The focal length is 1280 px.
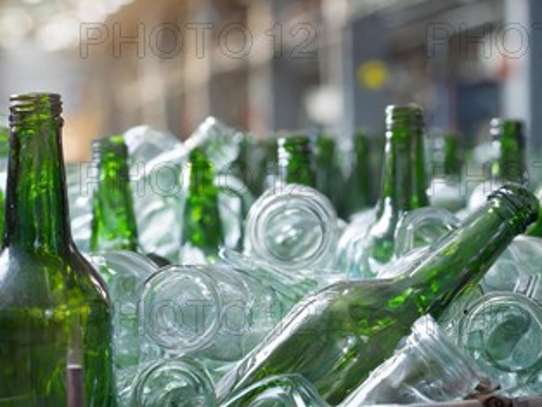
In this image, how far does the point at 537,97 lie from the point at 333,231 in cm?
404

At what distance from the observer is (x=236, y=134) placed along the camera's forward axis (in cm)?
183

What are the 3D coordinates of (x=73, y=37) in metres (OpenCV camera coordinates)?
(-3.77, -3.18, 24.25)

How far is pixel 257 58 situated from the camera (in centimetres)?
1219

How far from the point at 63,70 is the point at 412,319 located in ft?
87.3

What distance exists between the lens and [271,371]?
3.29 feet

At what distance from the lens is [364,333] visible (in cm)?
105

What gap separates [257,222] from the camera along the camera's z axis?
1203 millimetres

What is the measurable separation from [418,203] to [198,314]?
1.51 feet

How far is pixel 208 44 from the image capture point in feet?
47.5

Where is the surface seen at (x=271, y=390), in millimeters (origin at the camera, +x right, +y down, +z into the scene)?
(0, 132, 904)

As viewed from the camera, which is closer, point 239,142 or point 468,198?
point 468,198

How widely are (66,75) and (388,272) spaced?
26.3 m

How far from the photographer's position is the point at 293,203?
1.21 m

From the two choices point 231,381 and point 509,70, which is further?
point 509,70

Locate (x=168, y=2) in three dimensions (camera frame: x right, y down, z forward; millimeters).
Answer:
(-1382, -2716, 17176)

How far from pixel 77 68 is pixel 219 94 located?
12.3 meters

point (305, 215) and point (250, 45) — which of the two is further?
point (250, 45)

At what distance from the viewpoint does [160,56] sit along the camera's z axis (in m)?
18.5

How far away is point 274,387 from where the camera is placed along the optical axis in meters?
0.91

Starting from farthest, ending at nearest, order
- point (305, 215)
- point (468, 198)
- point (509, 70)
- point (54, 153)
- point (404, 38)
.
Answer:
point (404, 38) > point (509, 70) > point (468, 198) > point (305, 215) > point (54, 153)

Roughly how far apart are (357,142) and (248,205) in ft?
2.04

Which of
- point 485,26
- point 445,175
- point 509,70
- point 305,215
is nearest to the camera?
point 305,215
